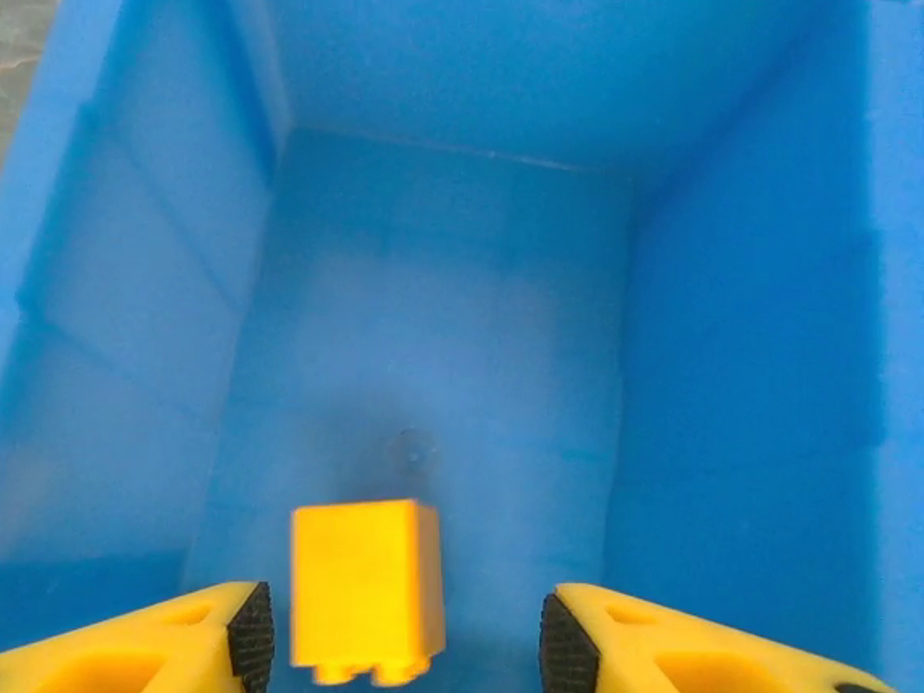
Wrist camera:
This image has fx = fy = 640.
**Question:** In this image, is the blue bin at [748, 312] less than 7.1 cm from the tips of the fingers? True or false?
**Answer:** false

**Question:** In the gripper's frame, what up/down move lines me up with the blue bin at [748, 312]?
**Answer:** 2.3 cm up

